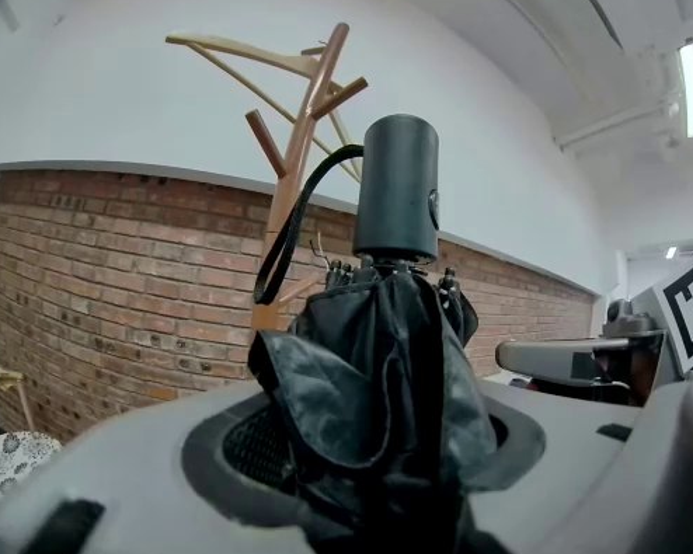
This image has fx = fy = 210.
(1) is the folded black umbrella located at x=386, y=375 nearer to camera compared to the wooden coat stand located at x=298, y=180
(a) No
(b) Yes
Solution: b
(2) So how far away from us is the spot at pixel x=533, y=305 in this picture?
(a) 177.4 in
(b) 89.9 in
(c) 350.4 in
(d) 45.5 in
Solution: d
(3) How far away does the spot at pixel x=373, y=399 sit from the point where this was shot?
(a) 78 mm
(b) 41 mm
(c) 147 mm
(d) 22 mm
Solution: a
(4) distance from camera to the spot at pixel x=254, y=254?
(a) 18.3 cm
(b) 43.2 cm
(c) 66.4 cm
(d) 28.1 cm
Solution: c
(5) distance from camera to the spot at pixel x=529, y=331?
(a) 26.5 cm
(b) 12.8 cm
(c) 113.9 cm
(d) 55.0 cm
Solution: c
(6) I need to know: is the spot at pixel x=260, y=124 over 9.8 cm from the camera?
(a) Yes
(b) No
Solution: a
